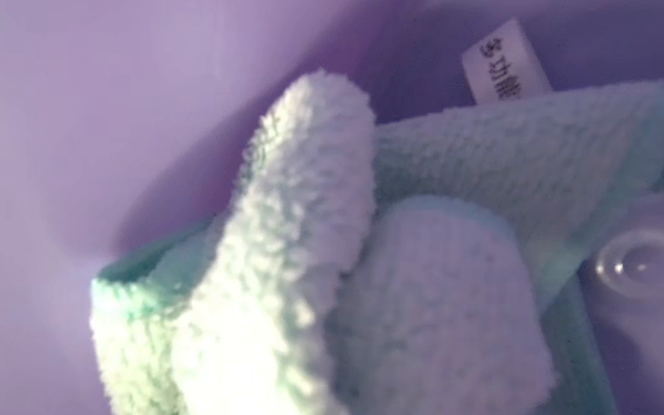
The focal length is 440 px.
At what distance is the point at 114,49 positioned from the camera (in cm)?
6.3

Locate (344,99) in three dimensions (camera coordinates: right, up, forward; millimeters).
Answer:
(1, 18, 85)

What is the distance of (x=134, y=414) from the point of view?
3.13 inches

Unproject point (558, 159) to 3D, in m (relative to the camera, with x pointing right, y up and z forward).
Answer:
(0.040, 0.008, 0.087)

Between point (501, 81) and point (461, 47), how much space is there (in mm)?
12

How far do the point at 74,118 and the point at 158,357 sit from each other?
0.042 m

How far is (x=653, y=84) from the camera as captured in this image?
0.292 feet

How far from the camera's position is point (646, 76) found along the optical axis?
0.106 meters

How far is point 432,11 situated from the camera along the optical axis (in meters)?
0.107

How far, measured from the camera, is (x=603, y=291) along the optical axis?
0.116 meters

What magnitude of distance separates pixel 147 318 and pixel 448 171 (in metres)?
0.063

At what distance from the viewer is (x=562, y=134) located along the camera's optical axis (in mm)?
87

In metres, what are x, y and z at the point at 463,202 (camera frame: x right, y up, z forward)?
(0.023, 0.000, 0.085)

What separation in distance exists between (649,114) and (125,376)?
4.12 inches

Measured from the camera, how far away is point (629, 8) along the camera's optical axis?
104 millimetres

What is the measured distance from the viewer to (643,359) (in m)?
0.117
